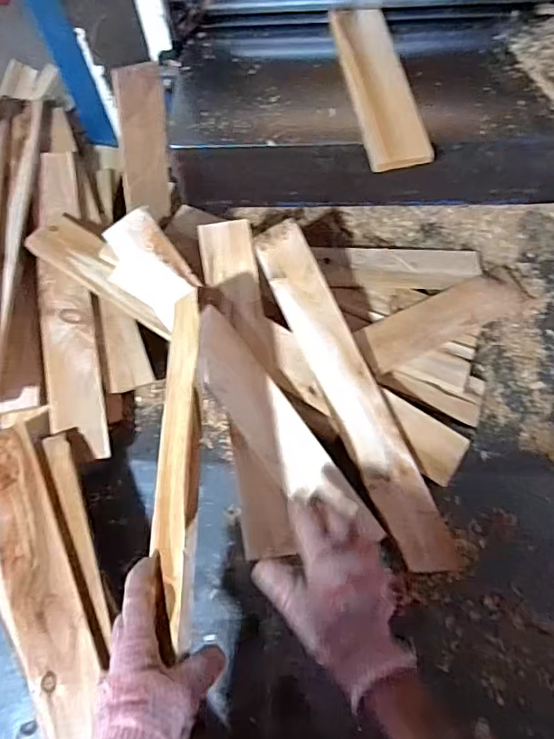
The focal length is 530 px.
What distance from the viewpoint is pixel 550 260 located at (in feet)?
2.728

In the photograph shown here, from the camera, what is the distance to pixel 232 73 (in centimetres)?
67.1

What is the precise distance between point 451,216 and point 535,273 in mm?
158

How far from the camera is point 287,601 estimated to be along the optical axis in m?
0.533

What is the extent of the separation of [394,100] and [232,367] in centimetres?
38.4

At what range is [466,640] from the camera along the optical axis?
2.154 feet

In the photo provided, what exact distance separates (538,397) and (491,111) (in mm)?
386

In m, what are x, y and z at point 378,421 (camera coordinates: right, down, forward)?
(0.127, 0.060, 0.689)

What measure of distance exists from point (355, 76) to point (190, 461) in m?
0.506

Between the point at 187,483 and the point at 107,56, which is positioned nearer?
the point at 187,483

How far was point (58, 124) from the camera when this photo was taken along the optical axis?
2.658 feet

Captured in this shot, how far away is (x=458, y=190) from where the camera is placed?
2.178ft

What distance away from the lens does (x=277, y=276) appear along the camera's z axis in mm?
703

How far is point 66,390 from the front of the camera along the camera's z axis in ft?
2.340

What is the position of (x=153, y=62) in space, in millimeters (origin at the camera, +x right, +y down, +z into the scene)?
(-170, -423, 677)

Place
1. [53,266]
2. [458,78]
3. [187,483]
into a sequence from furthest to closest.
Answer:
[53,266] → [458,78] → [187,483]

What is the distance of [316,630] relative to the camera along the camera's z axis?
1.664 feet

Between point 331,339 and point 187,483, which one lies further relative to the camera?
point 331,339

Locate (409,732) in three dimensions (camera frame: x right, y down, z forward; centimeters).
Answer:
(10.1, 27.1, 45.8)

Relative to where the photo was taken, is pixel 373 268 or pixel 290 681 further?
pixel 373 268

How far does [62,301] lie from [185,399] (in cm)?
30.4

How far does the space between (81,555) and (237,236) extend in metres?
0.421

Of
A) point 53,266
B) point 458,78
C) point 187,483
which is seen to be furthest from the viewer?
point 53,266
